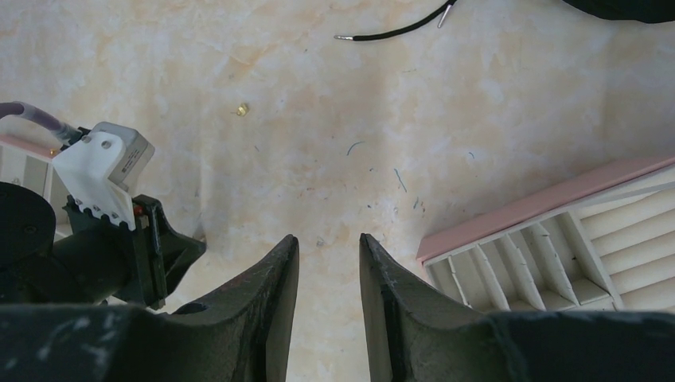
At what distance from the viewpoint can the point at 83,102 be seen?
42.6 centimetres

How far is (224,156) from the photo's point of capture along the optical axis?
0.374 metres

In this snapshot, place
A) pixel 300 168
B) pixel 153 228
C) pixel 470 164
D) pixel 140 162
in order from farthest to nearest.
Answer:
pixel 300 168, pixel 470 164, pixel 153 228, pixel 140 162

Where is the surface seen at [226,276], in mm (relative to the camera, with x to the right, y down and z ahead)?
(-124, 93, 383)

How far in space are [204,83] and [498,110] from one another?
0.982ft

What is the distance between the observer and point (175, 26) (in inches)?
15.01

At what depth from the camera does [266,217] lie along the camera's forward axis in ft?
1.195

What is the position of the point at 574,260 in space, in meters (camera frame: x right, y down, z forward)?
(0.171, 0.049, 0.246)

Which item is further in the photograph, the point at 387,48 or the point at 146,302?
the point at 387,48

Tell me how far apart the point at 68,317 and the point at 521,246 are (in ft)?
0.906

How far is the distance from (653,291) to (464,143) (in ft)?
0.538

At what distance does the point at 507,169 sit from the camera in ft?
0.972

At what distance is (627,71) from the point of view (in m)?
0.267

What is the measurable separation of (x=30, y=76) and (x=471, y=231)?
1.870 ft

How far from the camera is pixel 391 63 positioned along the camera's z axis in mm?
318

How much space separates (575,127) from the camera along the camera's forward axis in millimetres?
280

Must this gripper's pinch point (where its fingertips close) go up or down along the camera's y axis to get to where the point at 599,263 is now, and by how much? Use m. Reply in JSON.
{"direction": "down", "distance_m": 0.024}

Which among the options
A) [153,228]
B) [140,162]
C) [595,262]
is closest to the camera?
[595,262]

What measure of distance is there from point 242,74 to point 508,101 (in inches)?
10.24

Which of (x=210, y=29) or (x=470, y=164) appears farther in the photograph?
(x=210, y=29)

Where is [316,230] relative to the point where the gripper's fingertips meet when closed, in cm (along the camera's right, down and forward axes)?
(-1.8, 1.7, 20.0)

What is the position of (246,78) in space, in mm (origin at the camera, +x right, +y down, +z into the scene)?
(-96, -121, 361)

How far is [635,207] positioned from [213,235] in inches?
14.59

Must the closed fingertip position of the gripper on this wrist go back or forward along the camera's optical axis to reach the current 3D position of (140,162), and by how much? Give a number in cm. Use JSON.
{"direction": "forward", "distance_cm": 9.8}

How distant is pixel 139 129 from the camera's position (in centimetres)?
40.4

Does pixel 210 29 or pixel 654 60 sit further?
pixel 210 29

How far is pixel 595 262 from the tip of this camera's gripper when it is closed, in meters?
0.183
